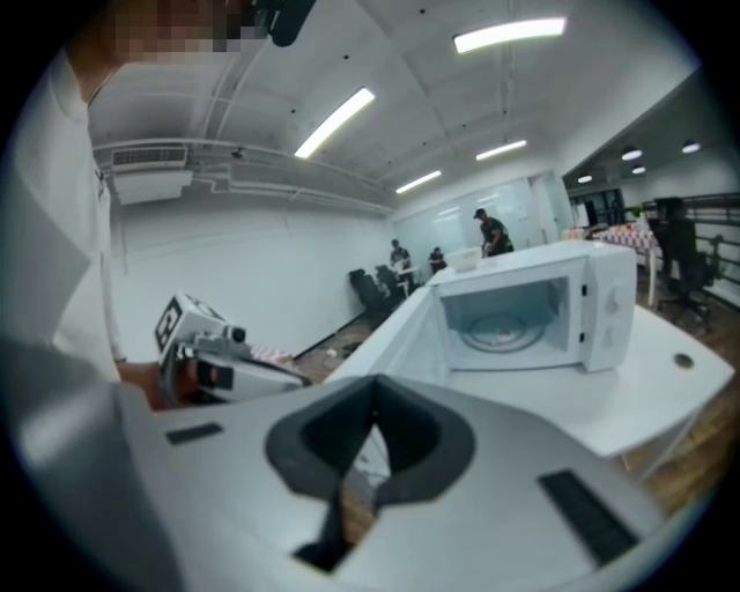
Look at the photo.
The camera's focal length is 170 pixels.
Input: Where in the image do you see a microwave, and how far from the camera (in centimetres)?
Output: [531, 311], 44cm
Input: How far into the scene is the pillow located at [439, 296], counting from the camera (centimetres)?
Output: I can't spot any pillow.
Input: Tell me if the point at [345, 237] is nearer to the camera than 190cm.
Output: Nope
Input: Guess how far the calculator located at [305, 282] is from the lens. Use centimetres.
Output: No calculator in view, so I can't say.
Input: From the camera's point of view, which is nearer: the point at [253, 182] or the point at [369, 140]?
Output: The point at [253, 182]
